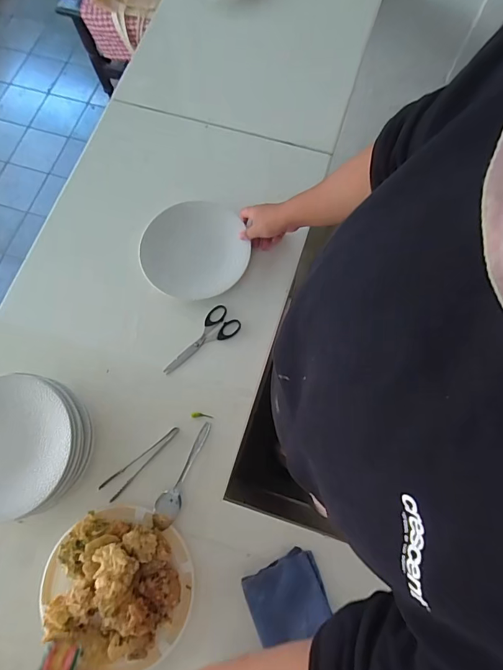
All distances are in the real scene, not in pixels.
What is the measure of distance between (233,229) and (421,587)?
65.3cm

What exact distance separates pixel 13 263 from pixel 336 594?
5.837 feet

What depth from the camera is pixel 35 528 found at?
64.1 cm

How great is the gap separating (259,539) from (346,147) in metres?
1.25

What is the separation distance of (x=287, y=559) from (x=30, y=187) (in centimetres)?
199.6

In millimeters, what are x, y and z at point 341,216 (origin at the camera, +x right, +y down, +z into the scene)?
(130, -171, 573)

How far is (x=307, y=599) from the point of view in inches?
22.82

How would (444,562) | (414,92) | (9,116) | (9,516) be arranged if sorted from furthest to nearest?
(9,116)
(414,92)
(9,516)
(444,562)

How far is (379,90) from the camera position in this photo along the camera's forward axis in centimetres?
123.0

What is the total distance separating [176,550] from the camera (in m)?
0.60

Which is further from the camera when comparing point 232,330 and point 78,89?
point 78,89

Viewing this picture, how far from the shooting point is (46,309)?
749 millimetres

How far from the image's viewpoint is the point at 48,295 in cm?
75.5

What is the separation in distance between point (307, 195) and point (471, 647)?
1.727 feet

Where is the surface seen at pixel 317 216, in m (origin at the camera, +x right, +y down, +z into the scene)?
(0.097, -0.176, 0.587)

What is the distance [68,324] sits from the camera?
2.474ft

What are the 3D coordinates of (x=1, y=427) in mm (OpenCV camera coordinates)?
(-377, 140, 596)

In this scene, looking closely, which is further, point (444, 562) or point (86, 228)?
point (86, 228)

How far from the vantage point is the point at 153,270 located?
723 millimetres

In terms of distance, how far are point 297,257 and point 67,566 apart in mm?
617

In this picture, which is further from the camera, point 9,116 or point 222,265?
point 9,116

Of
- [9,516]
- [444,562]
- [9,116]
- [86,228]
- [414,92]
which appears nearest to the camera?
[444,562]

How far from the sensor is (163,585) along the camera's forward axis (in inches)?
22.45
